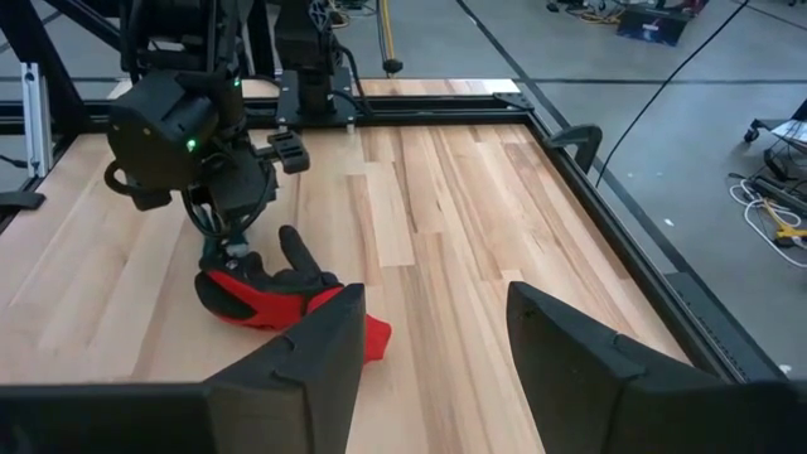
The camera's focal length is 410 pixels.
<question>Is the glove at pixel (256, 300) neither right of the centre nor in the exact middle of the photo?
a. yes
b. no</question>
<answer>a.</answer>
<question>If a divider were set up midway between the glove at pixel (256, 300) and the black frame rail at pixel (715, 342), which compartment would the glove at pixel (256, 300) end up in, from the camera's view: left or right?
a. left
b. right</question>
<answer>a.</answer>
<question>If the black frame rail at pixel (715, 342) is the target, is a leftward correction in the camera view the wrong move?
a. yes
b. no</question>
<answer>a.</answer>
